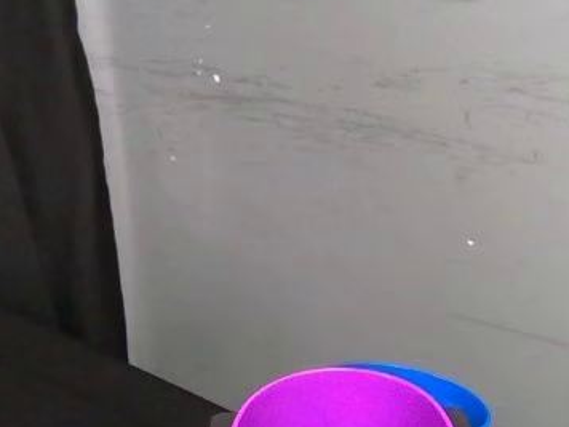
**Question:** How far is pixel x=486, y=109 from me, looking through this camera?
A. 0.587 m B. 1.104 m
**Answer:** A.

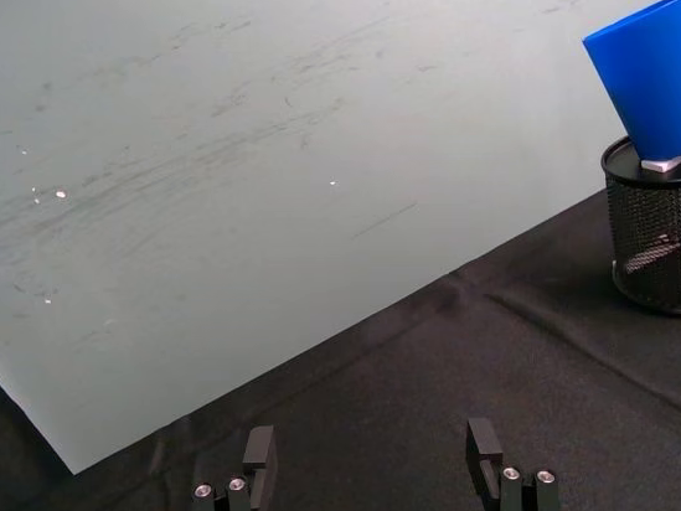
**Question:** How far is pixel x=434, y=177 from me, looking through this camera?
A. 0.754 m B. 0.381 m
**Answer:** A.

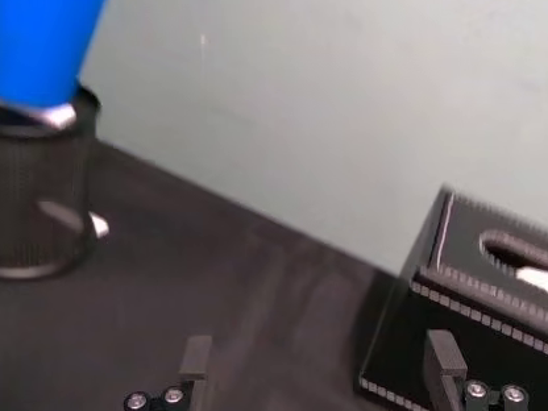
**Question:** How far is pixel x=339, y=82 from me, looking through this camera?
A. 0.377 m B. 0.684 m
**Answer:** B.

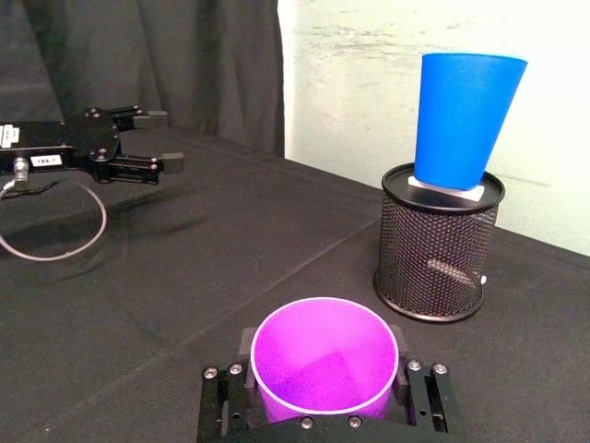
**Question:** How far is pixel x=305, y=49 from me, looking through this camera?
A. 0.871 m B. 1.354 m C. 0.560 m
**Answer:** A.

